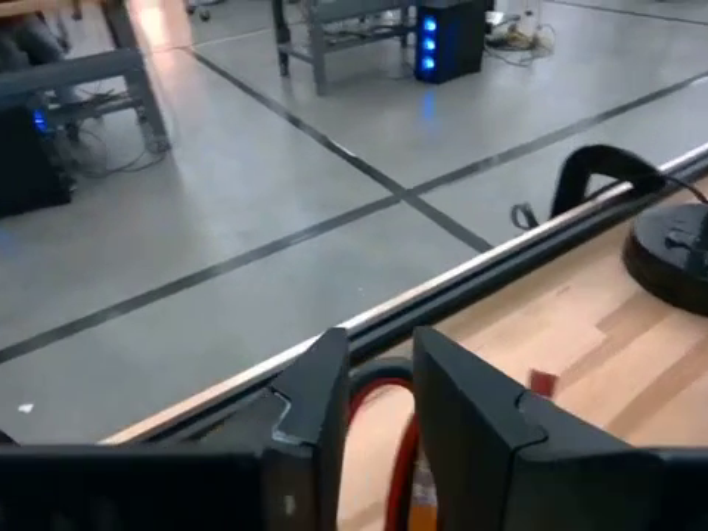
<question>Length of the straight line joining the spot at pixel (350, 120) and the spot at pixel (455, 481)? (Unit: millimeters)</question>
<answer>Close to 3007 millimeters.</answer>
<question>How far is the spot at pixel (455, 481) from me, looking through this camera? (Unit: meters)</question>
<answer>0.075 meters from the camera.</answer>
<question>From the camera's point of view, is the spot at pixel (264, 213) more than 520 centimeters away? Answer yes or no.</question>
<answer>No.</answer>
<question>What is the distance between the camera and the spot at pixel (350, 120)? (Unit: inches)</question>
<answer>Its depth is about 115.6 inches.</answer>
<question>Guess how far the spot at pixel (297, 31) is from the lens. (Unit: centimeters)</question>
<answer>Looks like 360.8 centimeters.</answer>
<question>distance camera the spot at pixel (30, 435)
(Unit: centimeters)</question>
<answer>It's 128.4 centimeters away.</answer>
